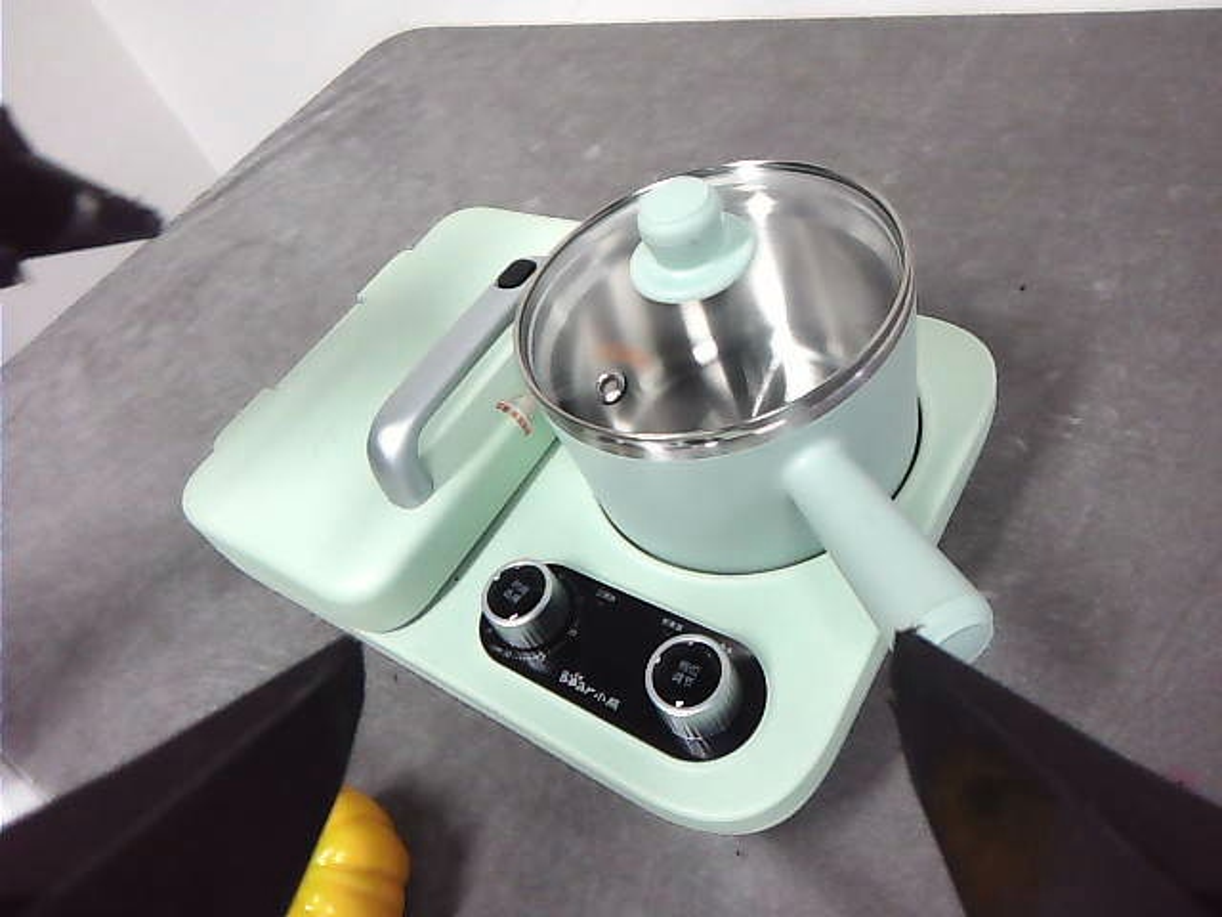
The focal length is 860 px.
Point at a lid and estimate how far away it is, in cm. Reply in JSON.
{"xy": [715, 310], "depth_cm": 31.5}
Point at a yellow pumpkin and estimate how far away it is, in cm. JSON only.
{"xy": [358, 870], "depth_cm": 33.7}
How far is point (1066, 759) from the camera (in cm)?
8.5
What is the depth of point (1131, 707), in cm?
33.2
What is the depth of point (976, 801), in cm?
9.7
